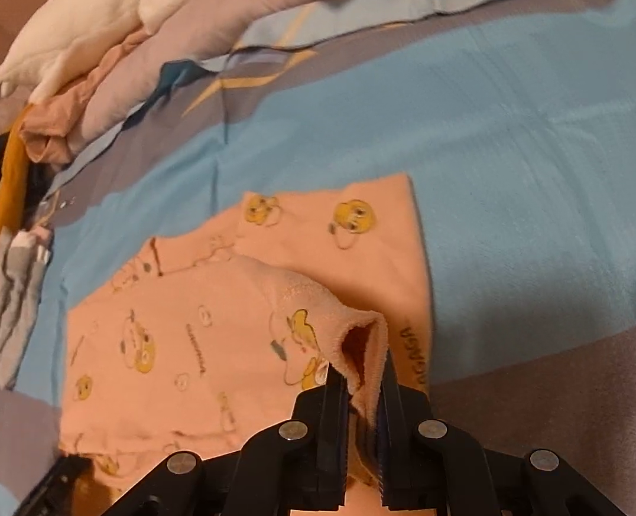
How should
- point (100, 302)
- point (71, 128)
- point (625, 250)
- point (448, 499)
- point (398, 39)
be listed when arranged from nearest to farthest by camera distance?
point (448, 499) → point (625, 250) → point (398, 39) → point (100, 302) → point (71, 128)

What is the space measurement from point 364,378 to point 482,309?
0.280 feet

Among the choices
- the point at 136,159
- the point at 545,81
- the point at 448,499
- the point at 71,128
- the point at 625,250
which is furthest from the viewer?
the point at 71,128

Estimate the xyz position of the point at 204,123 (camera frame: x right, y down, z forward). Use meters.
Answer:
(-0.107, -0.123, 0.311)

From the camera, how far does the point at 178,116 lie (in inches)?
14.11

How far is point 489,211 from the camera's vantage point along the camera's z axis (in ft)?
0.56

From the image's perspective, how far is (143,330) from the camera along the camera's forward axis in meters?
0.25

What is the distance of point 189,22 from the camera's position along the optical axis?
383mm

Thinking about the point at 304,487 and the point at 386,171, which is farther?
the point at 386,171

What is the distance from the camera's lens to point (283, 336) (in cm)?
18.8

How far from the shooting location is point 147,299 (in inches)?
10.26

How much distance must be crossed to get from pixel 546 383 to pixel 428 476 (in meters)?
0.10

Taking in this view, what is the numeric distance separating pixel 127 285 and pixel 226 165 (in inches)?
5.33

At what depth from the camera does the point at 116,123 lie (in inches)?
18.60

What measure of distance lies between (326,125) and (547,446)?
0.784 ft

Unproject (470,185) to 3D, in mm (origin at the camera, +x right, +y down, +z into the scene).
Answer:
(81, -40, 181)

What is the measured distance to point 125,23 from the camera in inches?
19.09

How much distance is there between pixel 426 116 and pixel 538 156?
7.7cm

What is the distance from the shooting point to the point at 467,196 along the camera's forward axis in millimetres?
180

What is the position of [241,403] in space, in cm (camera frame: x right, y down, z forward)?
(-4.2, 7.7, 18.1)

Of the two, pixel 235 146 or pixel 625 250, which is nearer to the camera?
pixel 625 250

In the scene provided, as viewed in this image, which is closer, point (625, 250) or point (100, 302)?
point (625, 250)

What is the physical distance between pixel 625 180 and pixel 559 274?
0.228 feet
